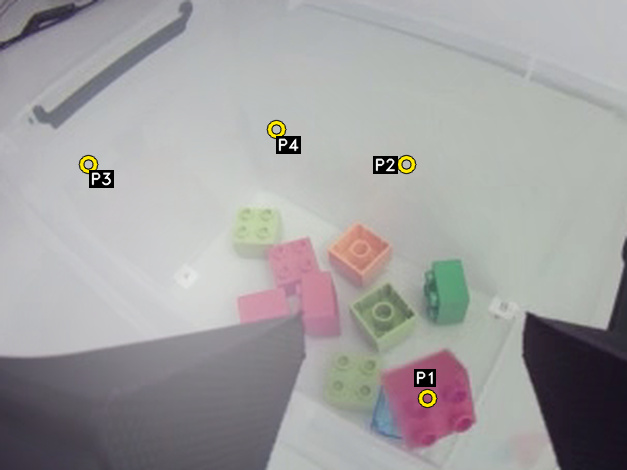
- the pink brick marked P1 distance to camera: 16.3 cm.
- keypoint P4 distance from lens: 32.7 cm.
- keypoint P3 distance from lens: 25.1 cm.
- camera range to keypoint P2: 27.4 cm.
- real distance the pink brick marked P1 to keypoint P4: 22.2 cm.
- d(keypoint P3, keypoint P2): 19.0 cm.
